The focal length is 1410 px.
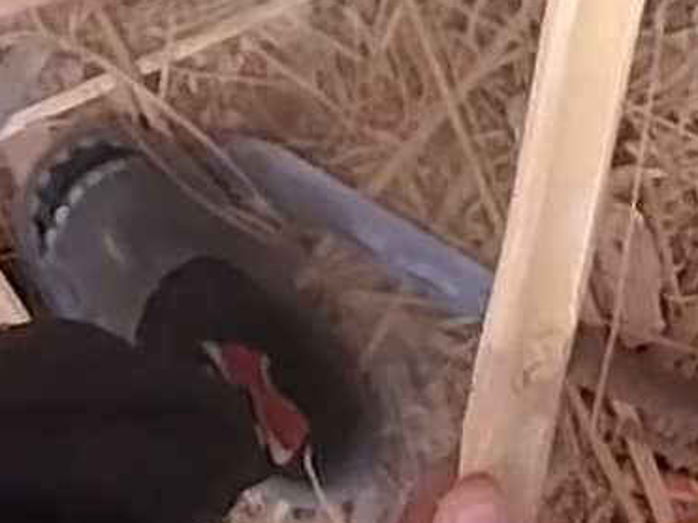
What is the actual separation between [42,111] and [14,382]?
0.372 m

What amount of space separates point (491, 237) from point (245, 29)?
0.716 ft

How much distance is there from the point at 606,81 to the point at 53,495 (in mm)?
311

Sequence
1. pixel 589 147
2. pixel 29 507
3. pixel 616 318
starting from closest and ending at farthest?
pixel 589 147, pixel 29 507, pixel 616 318

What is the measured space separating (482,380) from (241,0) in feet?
2.149

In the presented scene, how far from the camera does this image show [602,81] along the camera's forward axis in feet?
1.091

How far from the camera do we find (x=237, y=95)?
0.976 m

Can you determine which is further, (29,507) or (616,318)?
(616,318)

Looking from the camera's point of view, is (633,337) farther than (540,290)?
Yes

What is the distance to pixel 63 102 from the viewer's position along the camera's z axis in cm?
98.4

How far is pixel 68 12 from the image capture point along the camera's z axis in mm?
955

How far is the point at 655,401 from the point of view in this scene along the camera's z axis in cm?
91.5

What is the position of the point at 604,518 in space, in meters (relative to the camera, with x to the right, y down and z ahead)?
(0.170, 0.171, 0.926)

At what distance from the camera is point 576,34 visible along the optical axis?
32.0 centimetres

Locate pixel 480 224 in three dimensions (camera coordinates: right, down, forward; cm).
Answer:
(8.7, -2.4, 92.7)

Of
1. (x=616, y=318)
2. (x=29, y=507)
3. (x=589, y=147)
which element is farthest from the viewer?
(x=616, y=318)

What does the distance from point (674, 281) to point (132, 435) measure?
1.332 feet

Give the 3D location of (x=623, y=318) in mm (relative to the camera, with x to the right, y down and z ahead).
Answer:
(177, 37, 896)

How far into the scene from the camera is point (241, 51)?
0.969 metres

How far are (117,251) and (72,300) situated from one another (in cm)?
5.5

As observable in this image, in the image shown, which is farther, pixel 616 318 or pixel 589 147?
pixel 616 318

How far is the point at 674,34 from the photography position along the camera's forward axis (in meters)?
0.894

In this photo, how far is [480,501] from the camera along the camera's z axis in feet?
1.149
